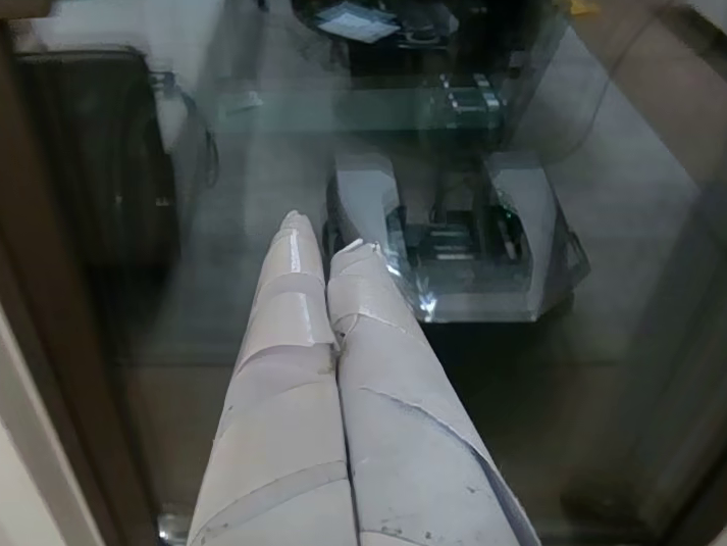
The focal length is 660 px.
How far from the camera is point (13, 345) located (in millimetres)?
749

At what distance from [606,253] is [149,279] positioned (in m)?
0.509

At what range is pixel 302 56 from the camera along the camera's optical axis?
611mm

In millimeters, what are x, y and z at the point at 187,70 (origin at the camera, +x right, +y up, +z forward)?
(-162, 184, 604)

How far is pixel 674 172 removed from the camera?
700 millimetres

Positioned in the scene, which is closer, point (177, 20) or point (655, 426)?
point (177, 20)

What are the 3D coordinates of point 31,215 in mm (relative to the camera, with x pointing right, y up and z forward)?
(-352, 61, 667)

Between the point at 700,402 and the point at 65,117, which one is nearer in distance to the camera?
the point at 65,117

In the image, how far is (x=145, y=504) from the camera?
3.356ft

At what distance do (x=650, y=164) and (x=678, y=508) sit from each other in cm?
64.4

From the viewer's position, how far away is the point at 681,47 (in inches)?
24.41

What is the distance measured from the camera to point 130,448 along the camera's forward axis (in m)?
0.944

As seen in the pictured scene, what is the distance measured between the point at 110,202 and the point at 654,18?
20.89 inches

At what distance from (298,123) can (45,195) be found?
0.275 metres

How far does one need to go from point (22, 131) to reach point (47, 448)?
1.565ft

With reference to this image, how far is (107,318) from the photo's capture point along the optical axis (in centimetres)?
78.1

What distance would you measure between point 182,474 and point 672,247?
2.455 ft

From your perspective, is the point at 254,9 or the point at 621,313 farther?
the point at 621,313

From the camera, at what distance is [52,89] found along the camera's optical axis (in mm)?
599

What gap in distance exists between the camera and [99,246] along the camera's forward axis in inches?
28.23

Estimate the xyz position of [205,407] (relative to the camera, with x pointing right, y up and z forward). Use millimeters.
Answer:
(-223, -191, 904)
